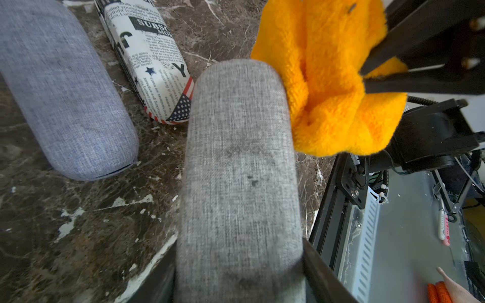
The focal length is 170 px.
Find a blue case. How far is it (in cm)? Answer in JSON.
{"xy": [60, 86], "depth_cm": 12.5}
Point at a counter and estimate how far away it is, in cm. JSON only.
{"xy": [79, 222], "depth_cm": 13.5}
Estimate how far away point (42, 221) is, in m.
0.126
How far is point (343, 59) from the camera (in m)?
0.092
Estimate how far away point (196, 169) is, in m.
0.082
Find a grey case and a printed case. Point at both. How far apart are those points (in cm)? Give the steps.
Grey case: pixel (238, 162), depth ≈ 8.2 cm
Printed case: pixel (149, 60), depth ≈ 16.6 cm
Offset in the image plane ≈ 12.4 cm
Depth offset = 16.6 - 8.2 = 8.4 cm
Total distance = sqrt(offset in the image plane^2 + depth offset^2) = sqrt(12.4^2 + 8.4^2) = 15.0 cm
